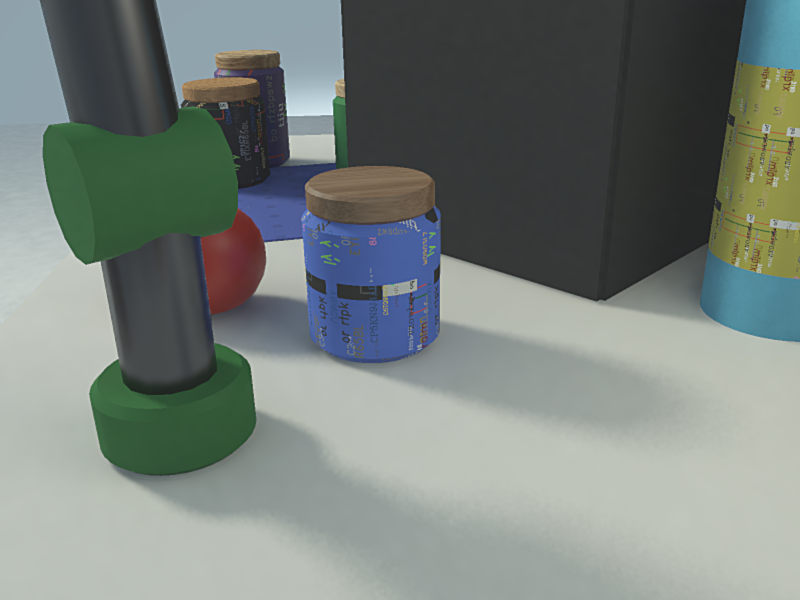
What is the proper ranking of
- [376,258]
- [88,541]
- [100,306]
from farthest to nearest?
[100,306], [376,258], [88,541]

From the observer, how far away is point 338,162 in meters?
0.823

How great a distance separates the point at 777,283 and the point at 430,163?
25.5 centimetres

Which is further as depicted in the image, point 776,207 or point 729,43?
point 729,43

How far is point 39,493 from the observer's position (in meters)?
0.330

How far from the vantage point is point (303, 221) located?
0.424 meters

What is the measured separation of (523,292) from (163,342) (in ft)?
0.899

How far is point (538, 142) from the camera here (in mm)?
499

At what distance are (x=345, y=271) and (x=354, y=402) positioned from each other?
7.0 centimetres

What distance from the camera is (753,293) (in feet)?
1.477

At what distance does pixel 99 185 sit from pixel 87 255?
34 millimetres

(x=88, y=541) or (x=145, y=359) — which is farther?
(x=145, y=359)

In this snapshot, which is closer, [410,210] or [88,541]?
[88,541]

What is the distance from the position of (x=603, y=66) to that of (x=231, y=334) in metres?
0.278

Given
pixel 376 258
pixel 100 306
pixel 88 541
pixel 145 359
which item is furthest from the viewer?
pixel 100 306

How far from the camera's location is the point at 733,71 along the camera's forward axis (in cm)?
55.3

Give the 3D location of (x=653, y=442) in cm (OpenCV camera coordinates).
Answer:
(12.0, 6.7, 35.8)

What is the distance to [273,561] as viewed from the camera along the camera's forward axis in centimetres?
29.0

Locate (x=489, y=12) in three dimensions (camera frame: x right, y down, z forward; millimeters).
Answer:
(59, -188, 496)

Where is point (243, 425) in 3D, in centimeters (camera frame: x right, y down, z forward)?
(-7.3, 5.9, 35.3)

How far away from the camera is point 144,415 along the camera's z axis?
0.326m

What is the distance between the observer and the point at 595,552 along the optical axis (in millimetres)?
291

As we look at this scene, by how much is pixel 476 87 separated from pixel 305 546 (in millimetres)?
343
